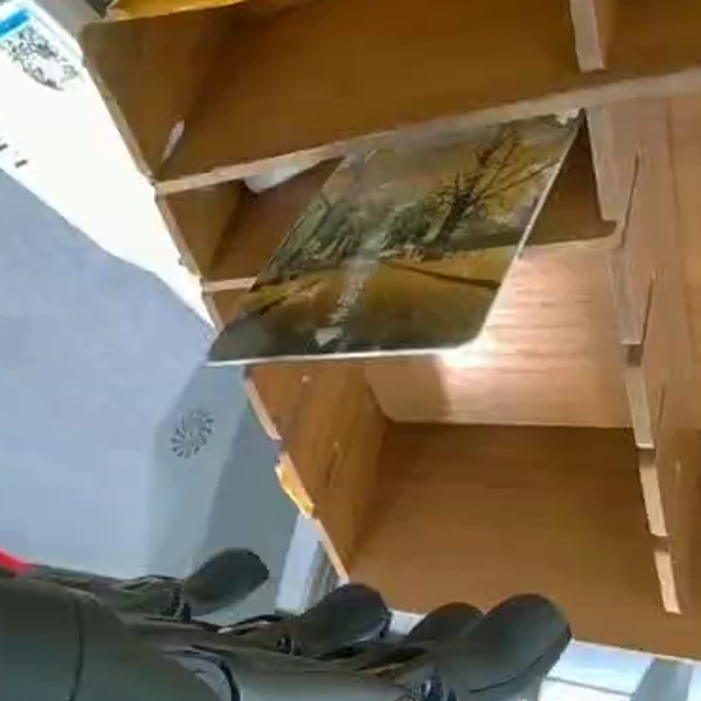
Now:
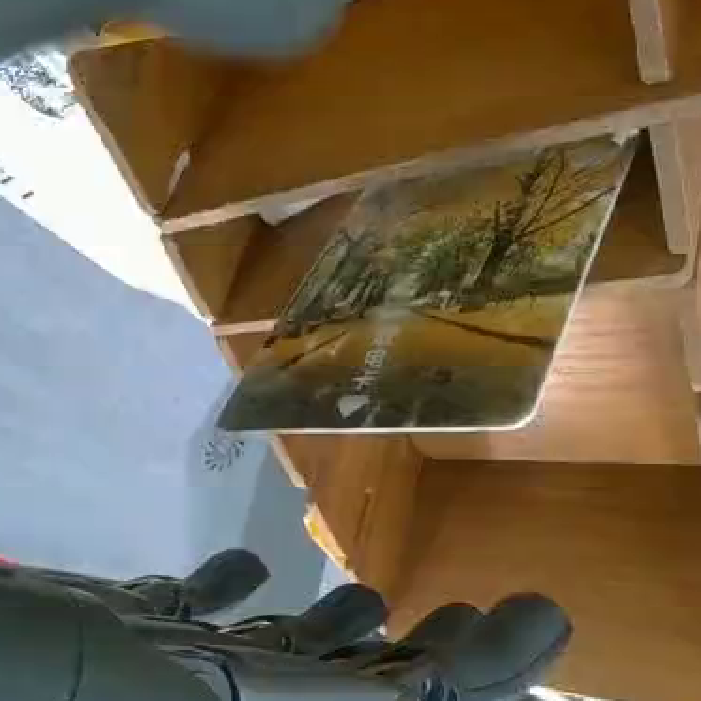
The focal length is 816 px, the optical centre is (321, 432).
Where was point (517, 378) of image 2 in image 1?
[469, 312]
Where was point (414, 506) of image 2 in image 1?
[377, 465]
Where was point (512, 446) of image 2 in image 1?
[466, 408]
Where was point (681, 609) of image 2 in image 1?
[612, 555]
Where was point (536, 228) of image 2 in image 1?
[490, 193]
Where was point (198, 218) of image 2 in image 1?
[190, 181]
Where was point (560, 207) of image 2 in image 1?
[511, 176]
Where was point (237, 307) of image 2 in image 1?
[223, 265]
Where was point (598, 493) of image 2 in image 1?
[545, 453]
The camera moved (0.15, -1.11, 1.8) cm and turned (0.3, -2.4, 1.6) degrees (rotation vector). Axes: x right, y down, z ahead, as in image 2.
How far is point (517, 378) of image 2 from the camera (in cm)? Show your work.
Match in image 1: (469, 312)
Lens distortion: small
With the camera's turn undone = (469, 312) rotated by (-0.3, 2.4, -1.6) degrees = (501, 311)
Parallax in y = 311 - 378 = -67 px
Pixels from centre = 311 - 432 = -121 px
Depth = (focal length * move down - pixels from centre * move ahead) / parallax = (816 * (-1.11) - (-121) * 1.8) / (-67) = (-905.76 - (-217.8)) / (-67) = -687.96 / (-67) = 10.3 cm
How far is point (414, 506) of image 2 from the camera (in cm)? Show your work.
Match in image 1: (377, 465)
Lens distortion: small
With the camera's turn undone = (377, 465) rotated by (-0.3, 2.4, -1.6) degrees = (412, 467)
Parallax in y = 467 - 506 = -39 px
Pixels from centre = 467 - 432 = 35 px
Depth = (focal length * move down - pixels from centre * move ahead) / parallax = (816 * (-1.11) - 35 * 1.8) / (-39) = (-905.76 - 63) / (-39) = -968.76 / (-39) = 24.8 cm
